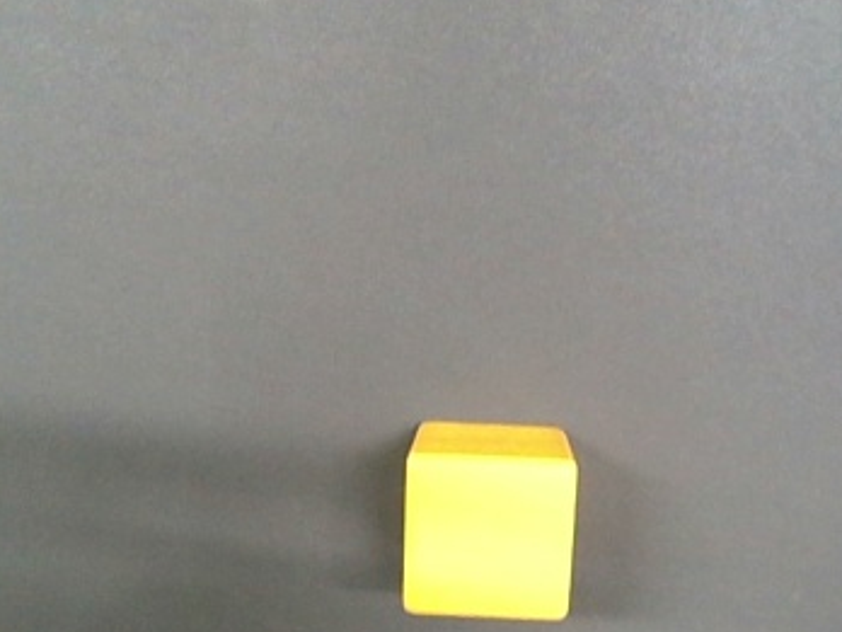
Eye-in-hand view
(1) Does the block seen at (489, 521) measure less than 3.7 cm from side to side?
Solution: No
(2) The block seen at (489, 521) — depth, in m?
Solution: Somewhere near 0.281 m.
